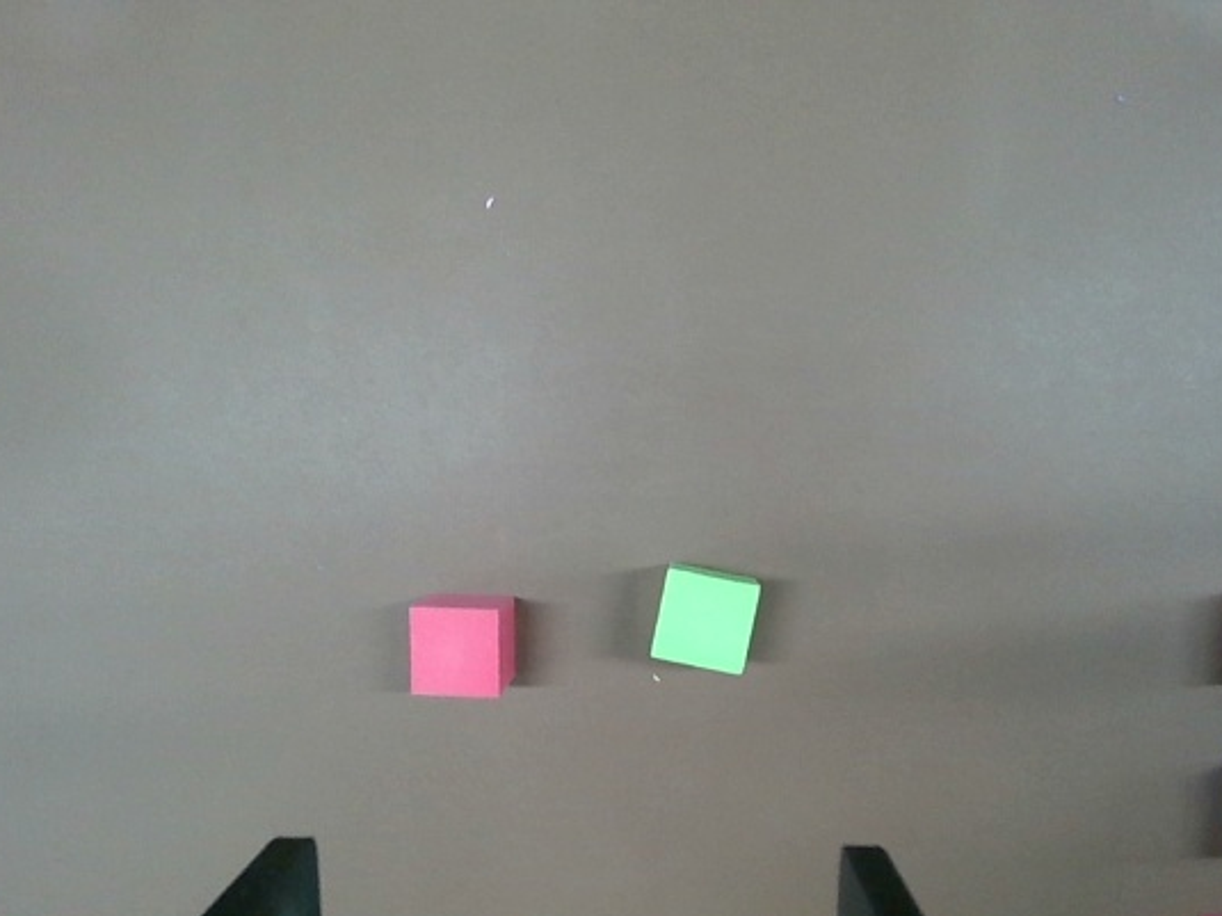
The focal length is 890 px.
An arrow in the image starts at the green cube at (706, 611) and ends at the pink matte foam cube at (462, 633). Ignoring vertical movement, which way does it point, left or right?

Left.

In the camera's image, would moving the pink matte foam cube at (462, 633) straight to the right head it toward the green cube at (706, 611)?

Yes.

